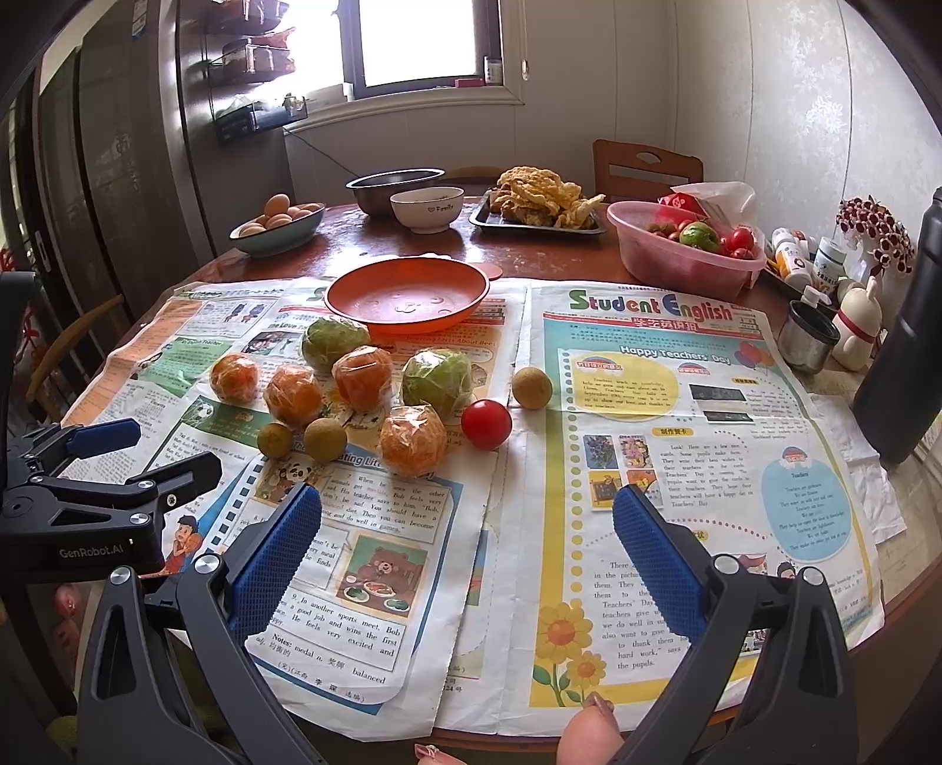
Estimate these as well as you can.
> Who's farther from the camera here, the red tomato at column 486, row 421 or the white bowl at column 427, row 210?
The white bowl
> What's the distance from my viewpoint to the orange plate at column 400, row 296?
35.4 centimeters
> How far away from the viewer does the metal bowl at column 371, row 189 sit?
53.9 centimeters
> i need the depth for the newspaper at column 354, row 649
12.5 centimeters
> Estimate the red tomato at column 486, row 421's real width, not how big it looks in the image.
2.7 centimeters
